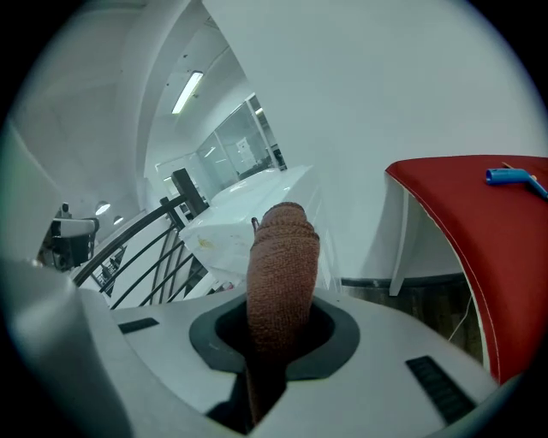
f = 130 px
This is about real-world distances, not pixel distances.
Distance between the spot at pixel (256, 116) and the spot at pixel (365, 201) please About 2803 millimeters
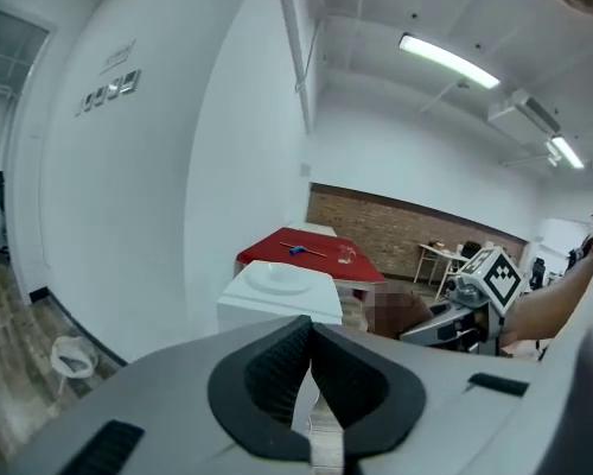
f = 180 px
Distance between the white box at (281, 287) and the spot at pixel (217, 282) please About 444 millimeters
